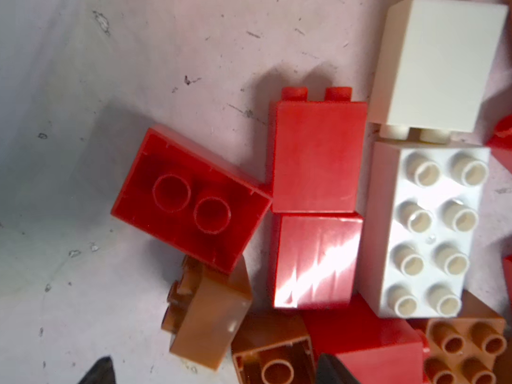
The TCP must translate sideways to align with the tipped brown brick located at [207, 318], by 3 millimetres left.
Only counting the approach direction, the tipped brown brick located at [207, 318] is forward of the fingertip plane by 20 millimetres.
